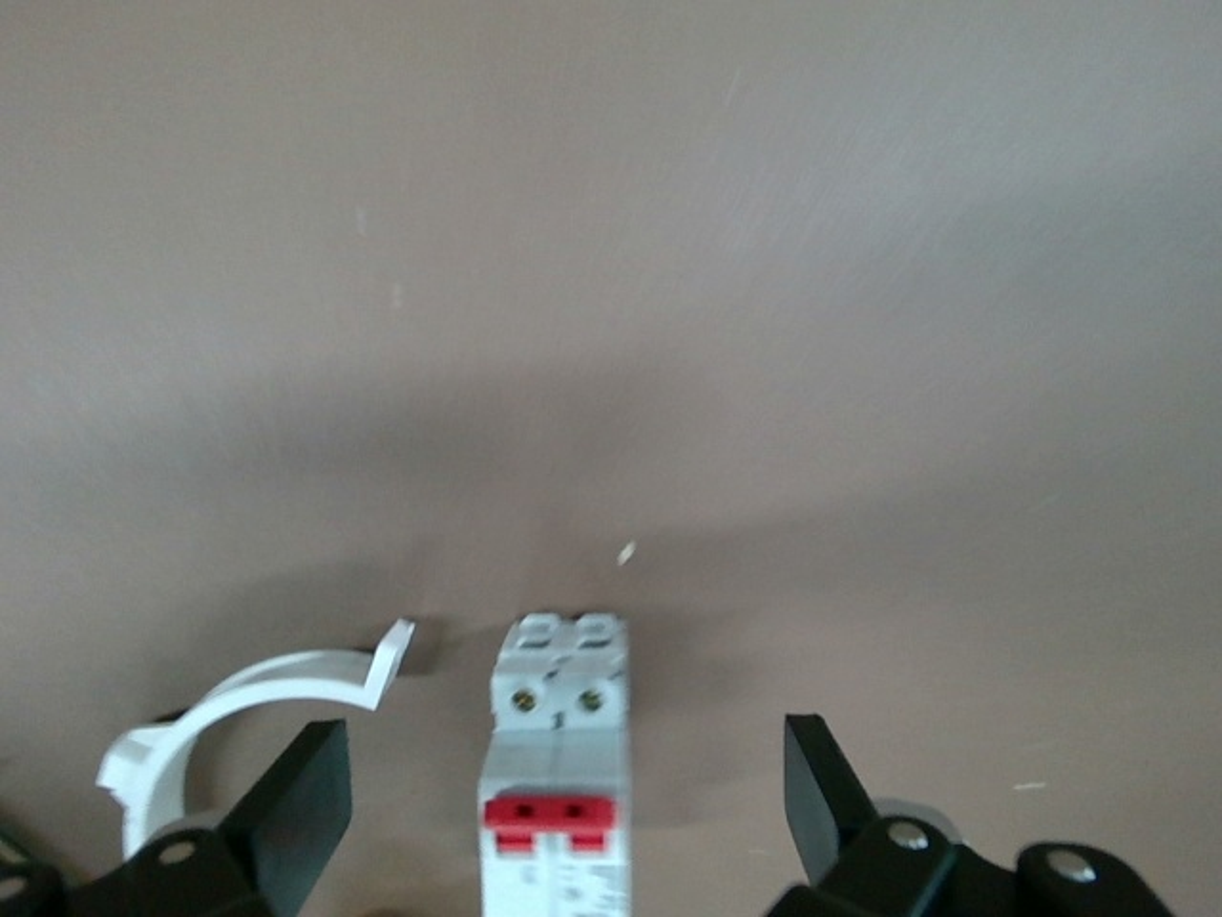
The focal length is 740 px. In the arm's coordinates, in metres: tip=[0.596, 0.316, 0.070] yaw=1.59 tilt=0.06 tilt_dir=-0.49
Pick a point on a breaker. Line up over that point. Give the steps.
Breaker: at (558, 765)
Going straight down, the gripper lands at: (577, 662)
Gap right in the image ≈ -0.003 m
Gap up in the image ≈ -0.018 m
Image right, in the arm's axes = (cos(yaw), sin(yaw)) = (cos(1.59), sin(1.59)) = (-0.019, 1.000)
Image up, in the arm's axes = (-sin(yaw), cos(yaw)) = (-1.000, -0.019)
Move = gap right * image right + gap up * image up = -0.003 * (-0.019, 1.000) + (-0.018) * (-1.000, -0.019) = (0.018, -0.003) m
Goal = tip + move = (0.596, 0.316) + (0.018, -0.003) = (0.614, 0.313) m
Length of the move = sqrt(0.018^2 + (-0.003)^2) = 0.018 m
Lined up already (within 0.02 m)? 0.018 < 0.02, so yes
